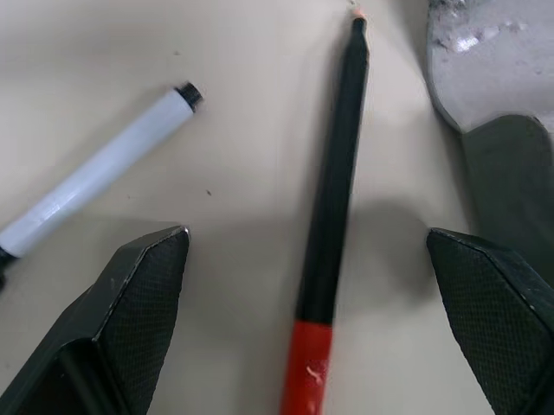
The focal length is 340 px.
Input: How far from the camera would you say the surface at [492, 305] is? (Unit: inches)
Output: 2.7 in
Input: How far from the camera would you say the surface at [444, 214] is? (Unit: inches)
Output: 4.0 in
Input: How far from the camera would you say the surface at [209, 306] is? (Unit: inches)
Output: 3.7 in
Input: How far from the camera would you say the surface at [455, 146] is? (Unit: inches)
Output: 4.2 in
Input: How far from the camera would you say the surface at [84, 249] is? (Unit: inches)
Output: 3.7 in
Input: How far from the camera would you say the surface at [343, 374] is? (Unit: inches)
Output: 3.6 in
